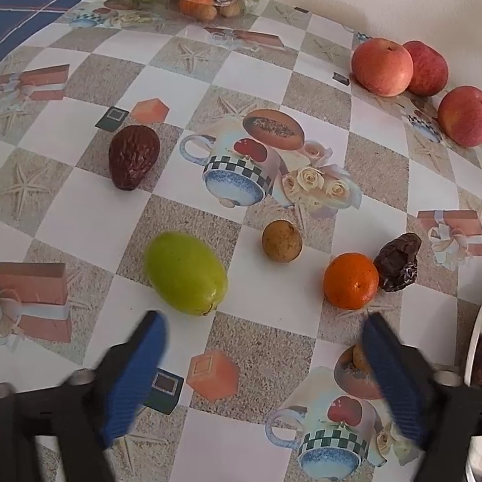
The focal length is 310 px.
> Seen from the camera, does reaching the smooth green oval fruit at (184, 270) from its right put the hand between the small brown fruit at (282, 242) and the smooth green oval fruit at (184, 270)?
Yes
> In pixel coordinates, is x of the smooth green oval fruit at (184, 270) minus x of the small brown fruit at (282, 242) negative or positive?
Negative
